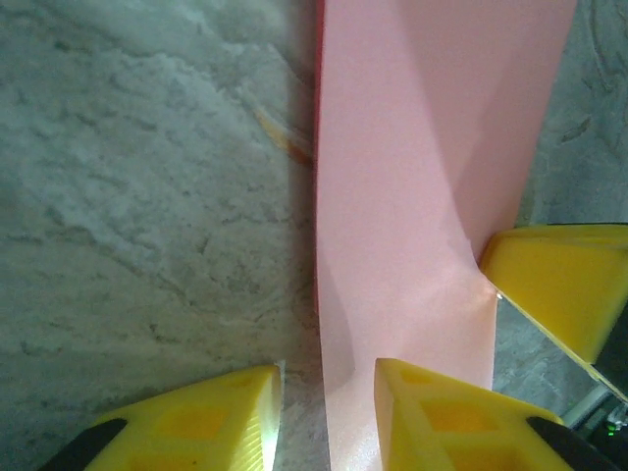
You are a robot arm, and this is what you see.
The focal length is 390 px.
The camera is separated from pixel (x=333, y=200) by 9 cm.
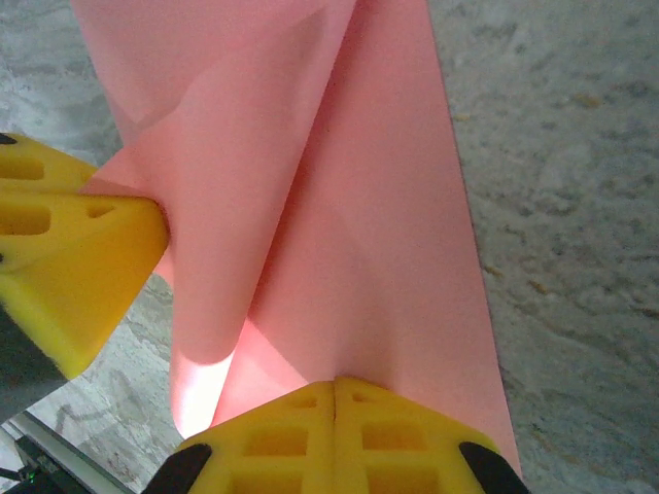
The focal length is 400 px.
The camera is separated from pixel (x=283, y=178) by 8 cm.
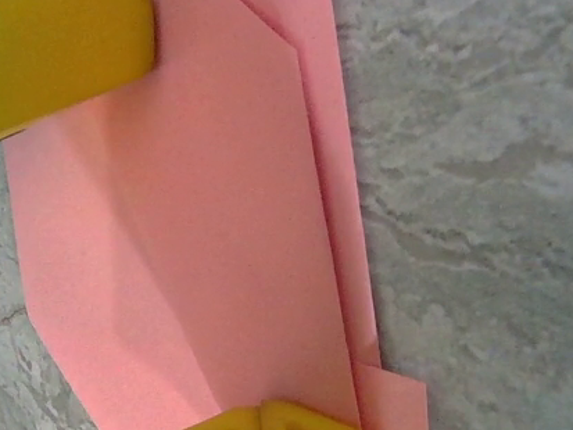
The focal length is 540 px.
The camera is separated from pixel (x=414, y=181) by 7 cm.
